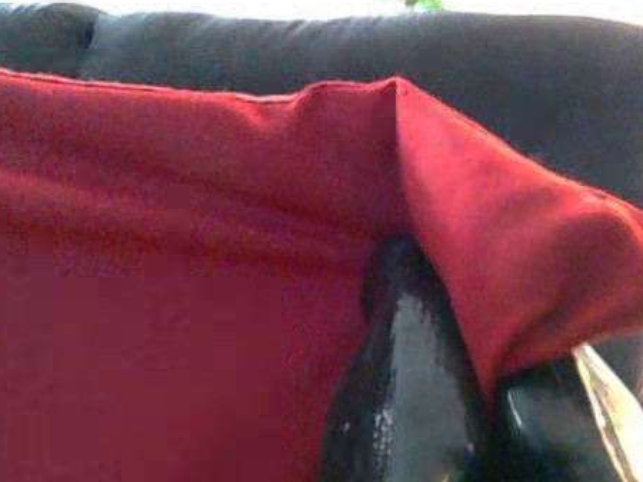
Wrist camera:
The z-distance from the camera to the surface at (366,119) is 92 millimetres.
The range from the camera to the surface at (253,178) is 96 millimetres.
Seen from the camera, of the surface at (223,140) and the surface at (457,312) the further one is the surface at (223,140).
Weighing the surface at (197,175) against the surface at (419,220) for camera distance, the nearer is the surface at (419,220).
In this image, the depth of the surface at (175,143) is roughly 98 millimetres.
